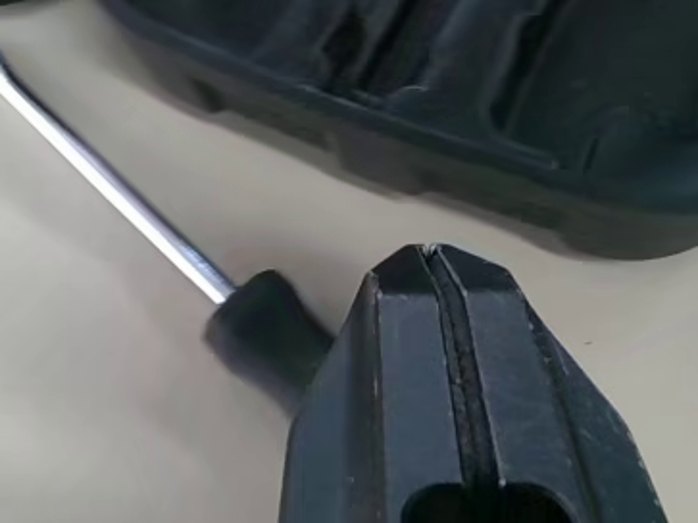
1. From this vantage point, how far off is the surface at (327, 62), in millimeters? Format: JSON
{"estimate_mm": 125}
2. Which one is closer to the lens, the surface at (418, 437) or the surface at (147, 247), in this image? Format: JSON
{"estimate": "surface at (418, 437)"}
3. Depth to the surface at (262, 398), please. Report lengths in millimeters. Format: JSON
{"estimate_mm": 120}
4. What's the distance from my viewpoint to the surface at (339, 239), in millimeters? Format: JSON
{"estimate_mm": 130}
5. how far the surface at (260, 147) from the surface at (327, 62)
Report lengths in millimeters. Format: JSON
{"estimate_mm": 22}
